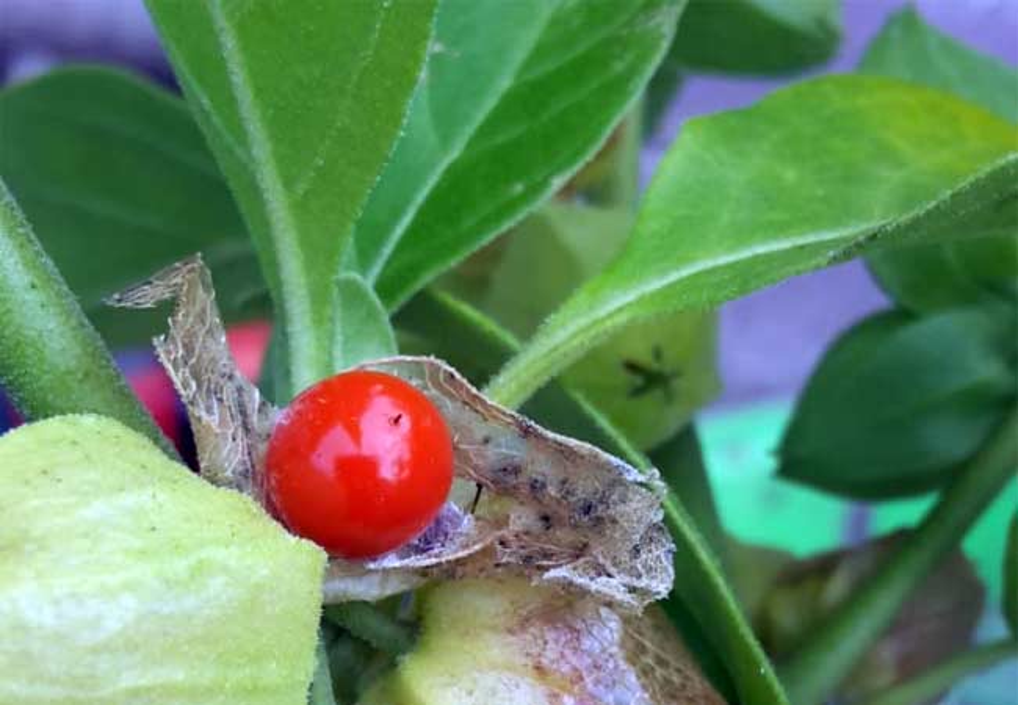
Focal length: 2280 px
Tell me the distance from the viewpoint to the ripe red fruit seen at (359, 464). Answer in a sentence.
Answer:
The distance between the lens and the ripe red fruit seen at (359, 464) is 3 inches.
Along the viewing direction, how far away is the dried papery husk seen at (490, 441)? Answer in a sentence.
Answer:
The depth of the dried papery husk seen at (490, 441) is 3 inches.
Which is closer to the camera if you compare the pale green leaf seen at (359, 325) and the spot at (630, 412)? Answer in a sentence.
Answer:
Comparing the pale green leaf seen at (359, 325) and the spot at (630, 412), the smaller distance from the camera belongs to the pale green leaf seen at (359, 325).
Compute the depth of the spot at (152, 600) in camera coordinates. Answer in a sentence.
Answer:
The spot at (152, 600) is at a depth of 3 inches.
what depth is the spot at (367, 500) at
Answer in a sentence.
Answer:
From where the picture was taken, the spot at (367, 500) is about 3 inches away.
